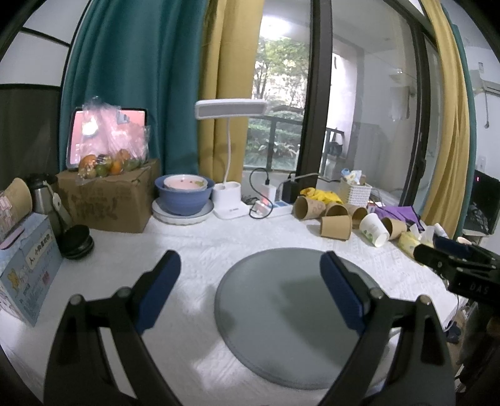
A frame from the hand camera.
If the arm on the image's right takes whichever of the two is further right, which does it take, the white cup at pixel (372, 227) or the desk lamp?
Options: the desk lamp | the white cup
the white cup
Tracing a straight line with your finger from the white cup at pixel (372, 227) toward the desk lamp, do you move left or right?
Options: right | left
left
